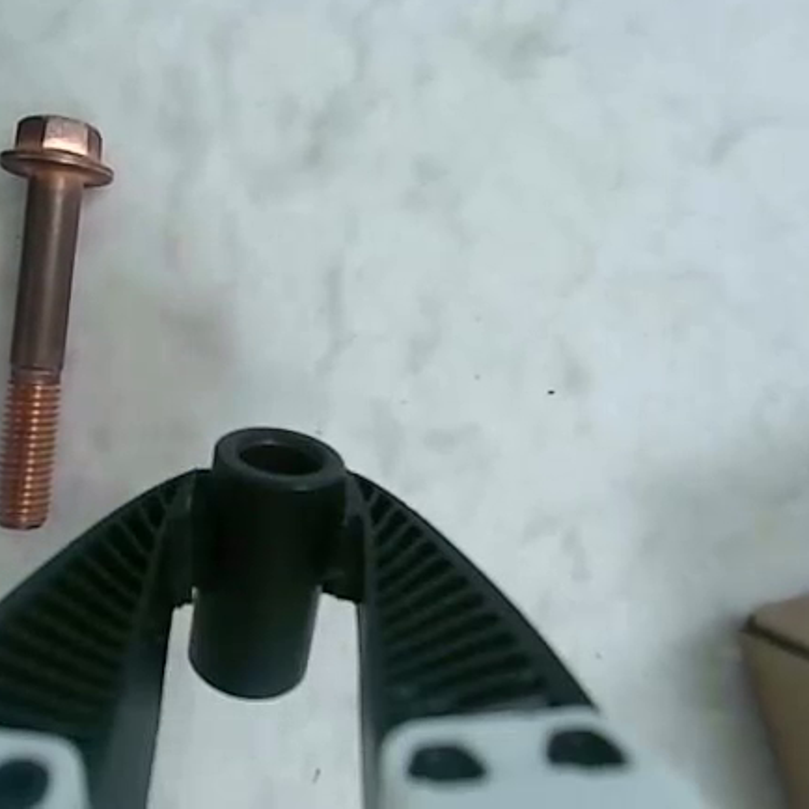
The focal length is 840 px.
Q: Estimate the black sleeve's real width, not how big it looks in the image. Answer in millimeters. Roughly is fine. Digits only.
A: 20
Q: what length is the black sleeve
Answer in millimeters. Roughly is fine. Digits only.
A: 40
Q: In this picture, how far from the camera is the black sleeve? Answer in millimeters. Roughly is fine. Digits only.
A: 118
